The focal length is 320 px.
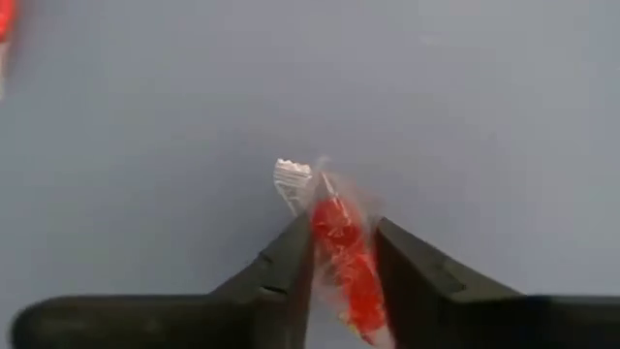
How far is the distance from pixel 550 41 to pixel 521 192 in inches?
2.32

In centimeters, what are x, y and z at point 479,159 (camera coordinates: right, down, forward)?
(6.2, -0.6, 11.5)

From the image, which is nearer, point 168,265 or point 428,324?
point 428,324

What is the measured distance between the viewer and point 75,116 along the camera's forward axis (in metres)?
0.091

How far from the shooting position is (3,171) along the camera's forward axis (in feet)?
0.290

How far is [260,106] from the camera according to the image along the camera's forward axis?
101mm

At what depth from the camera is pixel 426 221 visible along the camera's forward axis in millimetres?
112

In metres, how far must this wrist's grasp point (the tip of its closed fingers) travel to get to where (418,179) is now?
0.032

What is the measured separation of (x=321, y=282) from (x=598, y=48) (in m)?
0.141

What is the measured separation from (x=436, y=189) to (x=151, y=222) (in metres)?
0.096

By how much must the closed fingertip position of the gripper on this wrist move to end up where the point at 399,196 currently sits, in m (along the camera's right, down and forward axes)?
(0.020, -0.011, 0.001)

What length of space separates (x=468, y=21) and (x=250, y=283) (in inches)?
4.55

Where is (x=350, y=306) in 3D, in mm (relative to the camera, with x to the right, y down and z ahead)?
(12, 40, 96)

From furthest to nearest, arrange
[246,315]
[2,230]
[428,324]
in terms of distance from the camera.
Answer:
[2,230]
[428,324]
[246,315]

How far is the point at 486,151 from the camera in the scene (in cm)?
11.6

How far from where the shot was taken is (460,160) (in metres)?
0.114

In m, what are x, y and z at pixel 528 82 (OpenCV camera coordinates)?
(0.082, -0.035, 0.118)

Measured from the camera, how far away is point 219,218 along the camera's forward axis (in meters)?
0.099

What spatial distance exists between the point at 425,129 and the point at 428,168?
14mm

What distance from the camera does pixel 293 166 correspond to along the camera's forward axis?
0.103 m

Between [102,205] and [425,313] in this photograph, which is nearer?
[425,313]

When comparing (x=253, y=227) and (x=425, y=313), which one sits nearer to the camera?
(x=425, y=313)

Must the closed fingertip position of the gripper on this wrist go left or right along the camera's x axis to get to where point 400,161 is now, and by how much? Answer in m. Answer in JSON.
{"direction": "right", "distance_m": 0.020}

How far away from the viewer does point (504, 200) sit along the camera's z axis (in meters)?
0.118

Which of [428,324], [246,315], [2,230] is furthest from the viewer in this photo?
[2,230]

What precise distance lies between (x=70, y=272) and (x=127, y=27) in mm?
74

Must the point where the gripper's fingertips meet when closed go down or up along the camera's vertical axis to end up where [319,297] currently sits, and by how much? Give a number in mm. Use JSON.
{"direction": "down", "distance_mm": 20}
